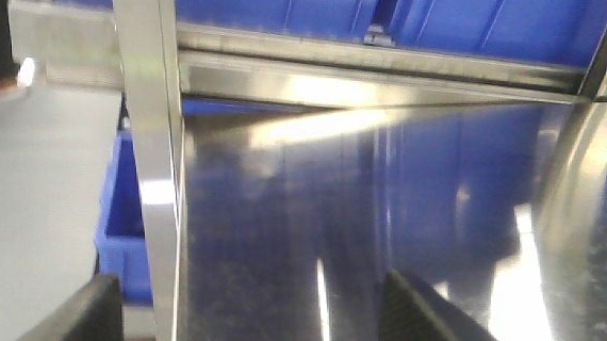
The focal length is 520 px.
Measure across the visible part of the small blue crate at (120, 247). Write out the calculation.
Actual size ≈ 28.8 cm
Endpoints: (109, 163), (128, 301)
Size in pixels = √((128 − 109)² + (301 − 163)²) = 139 px
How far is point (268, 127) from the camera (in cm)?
63.9
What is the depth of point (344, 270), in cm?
44.4
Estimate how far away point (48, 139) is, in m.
2.109
